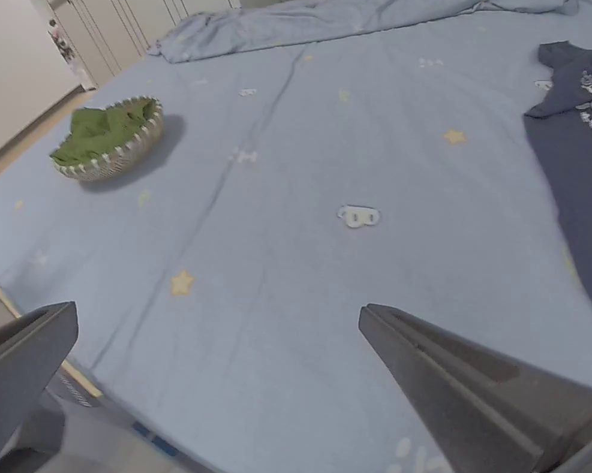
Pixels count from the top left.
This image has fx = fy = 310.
**How far does the point at (2,263) lie from the point of view of this shot? Write numbers in words.**
seventeen inches

**How far is the point at (2,263) away from the point at (323,71)? Write numbers in words.**
thirty-two inches

**What distance separates the point at (125,355) from the camera? Write numbers in words.**
twelve inches

**Tell me if the point at (173,68) is beyond 17 inches from the camera. (yes/no)**
yes

